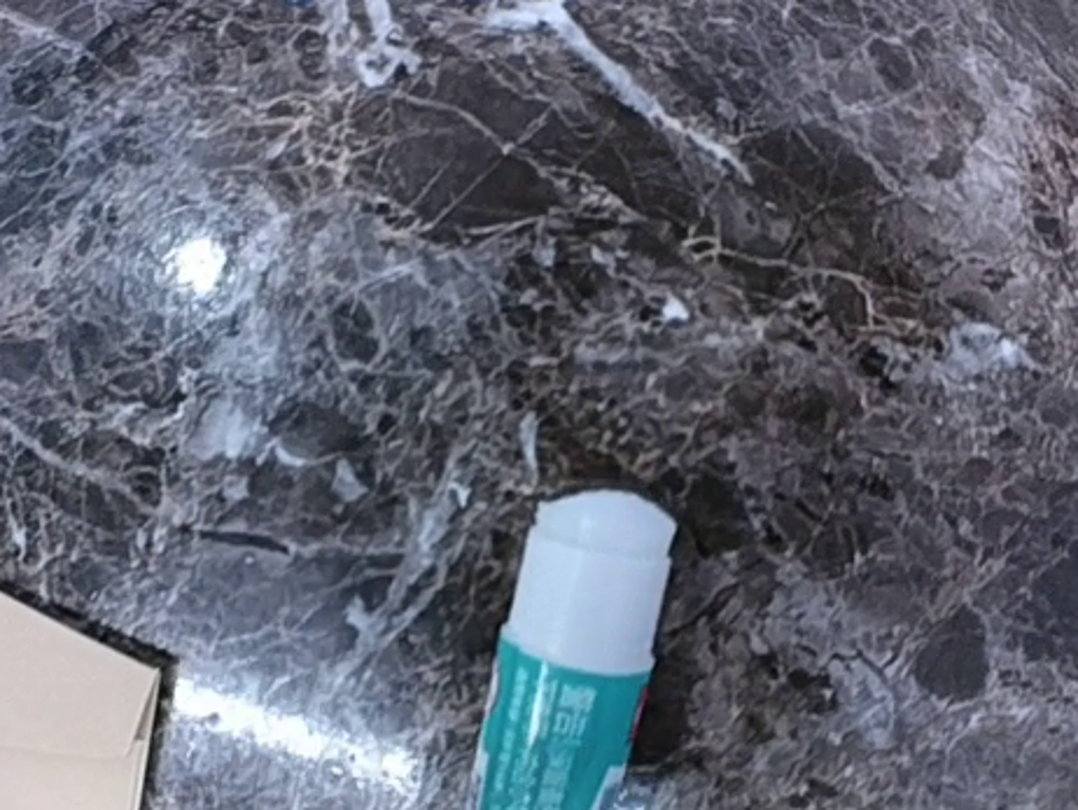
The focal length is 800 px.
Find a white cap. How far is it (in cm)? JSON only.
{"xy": [596, 563], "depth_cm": 10.8}
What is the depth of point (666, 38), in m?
0.12
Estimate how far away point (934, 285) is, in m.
0.12
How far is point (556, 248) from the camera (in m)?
0.12
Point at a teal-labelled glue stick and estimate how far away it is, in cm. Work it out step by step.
Location: (570, 678)
Opposite edges: (481, 736), (624, 771)
Span in pixels = sqrt((624 - 481)**2 + (771 - 736)**2) = 147 px
True span ~ 2.1 cm
Depth = focal length * true span / span in pixels = 800 * 2.1 / 147 = 11.4 cm
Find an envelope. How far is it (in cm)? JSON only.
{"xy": [5, 727], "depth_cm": 12.4}
